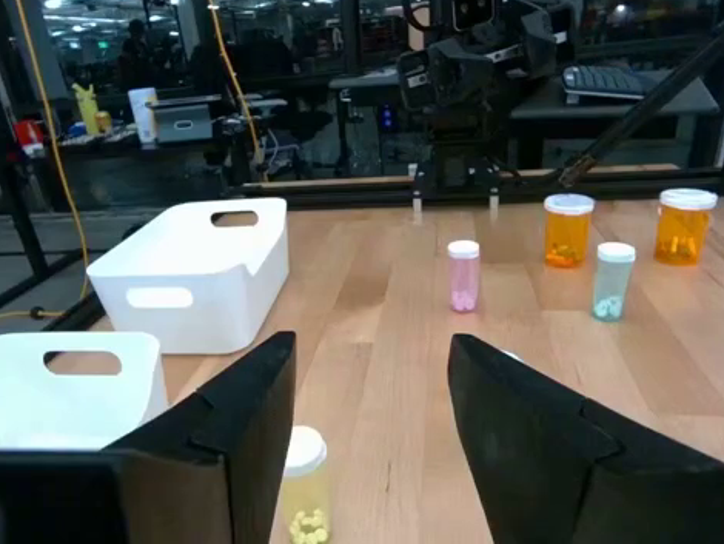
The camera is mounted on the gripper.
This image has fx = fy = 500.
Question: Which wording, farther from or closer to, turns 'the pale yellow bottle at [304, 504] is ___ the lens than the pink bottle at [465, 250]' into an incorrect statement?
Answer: farther from

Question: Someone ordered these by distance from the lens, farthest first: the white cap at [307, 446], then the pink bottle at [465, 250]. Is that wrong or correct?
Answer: wrong

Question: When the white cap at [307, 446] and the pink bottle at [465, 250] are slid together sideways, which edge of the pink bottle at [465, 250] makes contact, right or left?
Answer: left

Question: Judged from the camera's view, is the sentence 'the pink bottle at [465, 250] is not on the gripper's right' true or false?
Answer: false

